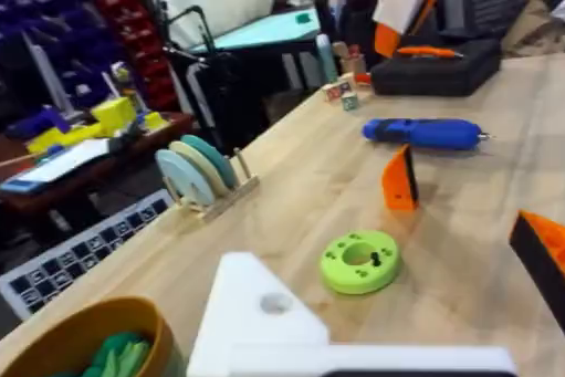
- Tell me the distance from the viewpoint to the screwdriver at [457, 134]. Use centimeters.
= 58.6
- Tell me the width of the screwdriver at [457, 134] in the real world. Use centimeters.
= 4.3
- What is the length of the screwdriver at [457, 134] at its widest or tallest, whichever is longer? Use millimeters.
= 213
